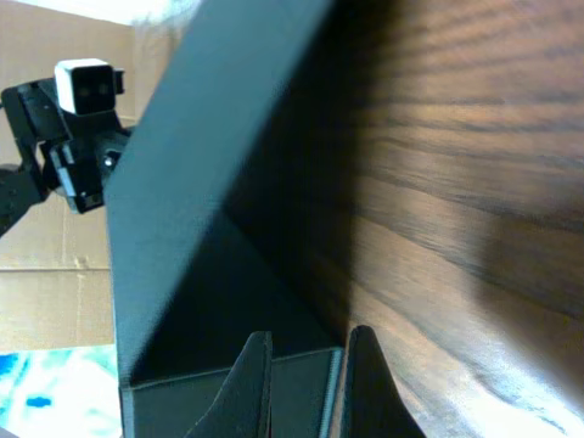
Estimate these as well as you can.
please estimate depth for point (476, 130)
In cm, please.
Around 10.1 centimeters.
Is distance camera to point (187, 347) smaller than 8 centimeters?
No
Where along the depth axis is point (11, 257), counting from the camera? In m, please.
0.874 meters, roughly.
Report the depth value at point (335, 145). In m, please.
Depth: 0.157 meters.
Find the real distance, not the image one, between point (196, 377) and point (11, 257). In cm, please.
I get 97.2 centimeters.
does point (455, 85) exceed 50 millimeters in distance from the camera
Yes
